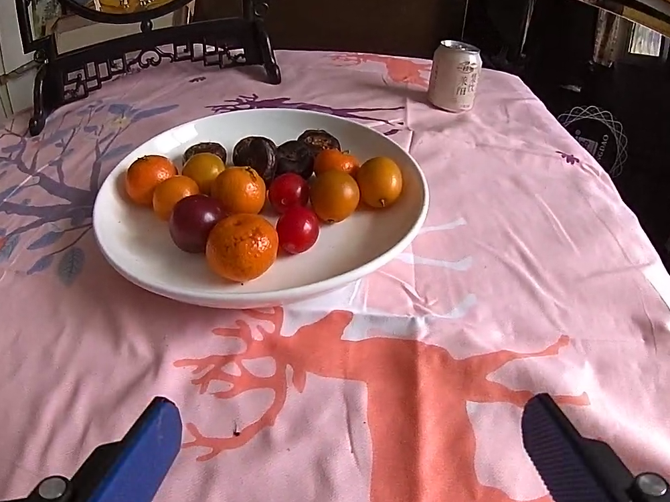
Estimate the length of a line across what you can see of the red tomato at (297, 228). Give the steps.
Actual span: about 3.2 cm
Edge pixels: (297, 205), (297, 253)
Span in the image = 253 - 205 = 48 px
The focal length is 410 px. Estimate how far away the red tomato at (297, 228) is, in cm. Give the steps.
Depth = focal length * actual span / span in the image = 410 * 3.2 / 48 = 27.3 cm
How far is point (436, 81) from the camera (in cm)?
48.8
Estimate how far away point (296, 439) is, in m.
0.19
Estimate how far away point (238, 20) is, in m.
0.51
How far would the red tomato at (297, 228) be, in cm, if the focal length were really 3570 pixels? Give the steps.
Depth = focal length * actual span / span in the image = 3570 * 3.2 / 48 = 238.0 cm
